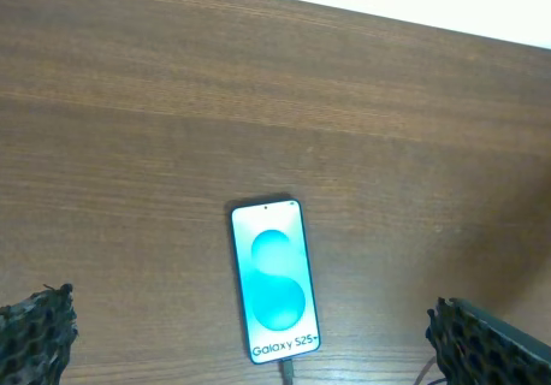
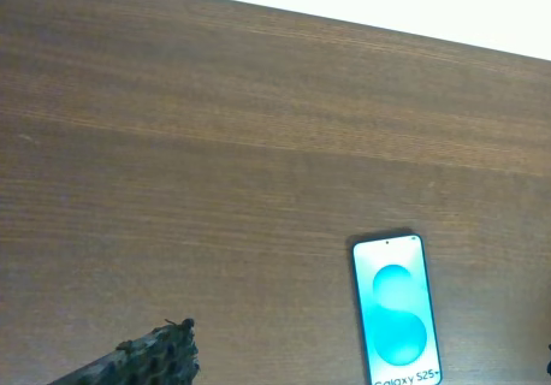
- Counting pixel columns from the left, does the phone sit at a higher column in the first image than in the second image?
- no
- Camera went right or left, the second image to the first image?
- right
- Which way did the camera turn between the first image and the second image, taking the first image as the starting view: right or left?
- left
